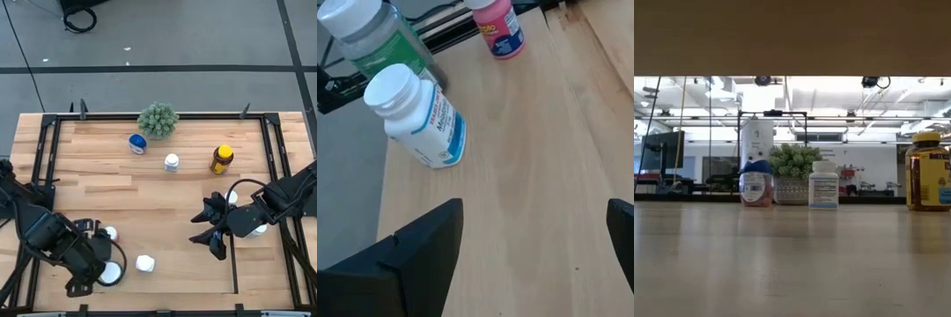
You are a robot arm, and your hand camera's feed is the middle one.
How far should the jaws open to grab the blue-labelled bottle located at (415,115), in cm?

That'd be about 5.3 centimeters.

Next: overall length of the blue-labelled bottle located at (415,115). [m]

Best guess, 0.088 meters.

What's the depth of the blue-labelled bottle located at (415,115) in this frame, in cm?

Looks like 20.4 centimeters.

